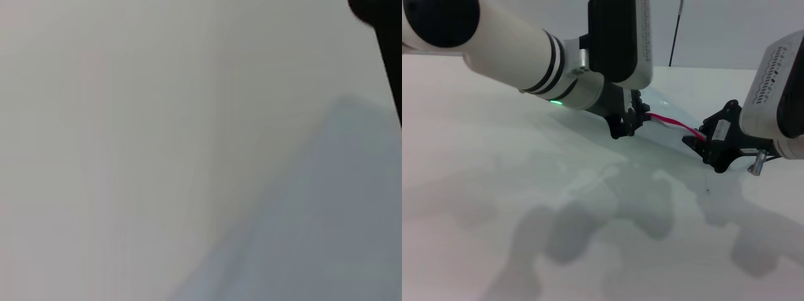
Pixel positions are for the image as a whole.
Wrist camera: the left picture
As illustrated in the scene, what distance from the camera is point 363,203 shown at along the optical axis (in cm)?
33.0

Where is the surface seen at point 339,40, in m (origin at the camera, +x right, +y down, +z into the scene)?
(0.062, -0.050, 0.364)

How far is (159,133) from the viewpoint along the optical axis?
394 millimetres

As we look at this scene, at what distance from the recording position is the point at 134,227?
14.95 inches

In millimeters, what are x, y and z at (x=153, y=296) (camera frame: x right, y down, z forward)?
(-21, 66, 361)

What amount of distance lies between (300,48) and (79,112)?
126 millimetres

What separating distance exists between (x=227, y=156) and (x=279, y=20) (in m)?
0.07

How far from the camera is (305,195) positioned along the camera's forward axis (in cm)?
34.4

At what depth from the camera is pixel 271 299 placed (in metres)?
0.33

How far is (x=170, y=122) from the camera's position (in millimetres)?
393

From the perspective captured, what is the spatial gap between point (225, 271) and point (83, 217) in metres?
0.09

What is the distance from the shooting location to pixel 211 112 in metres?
0.38

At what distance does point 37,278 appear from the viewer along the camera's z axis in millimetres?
395

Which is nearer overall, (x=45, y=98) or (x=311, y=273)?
(x=311, y=273)

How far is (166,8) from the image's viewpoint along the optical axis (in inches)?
16.64

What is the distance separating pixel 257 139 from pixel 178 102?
0.166 ft

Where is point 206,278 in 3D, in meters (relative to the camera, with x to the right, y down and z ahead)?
(0.002, 0.056, 0.352)

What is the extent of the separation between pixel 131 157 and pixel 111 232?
0.127 feet

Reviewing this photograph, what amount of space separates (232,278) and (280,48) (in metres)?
0.11
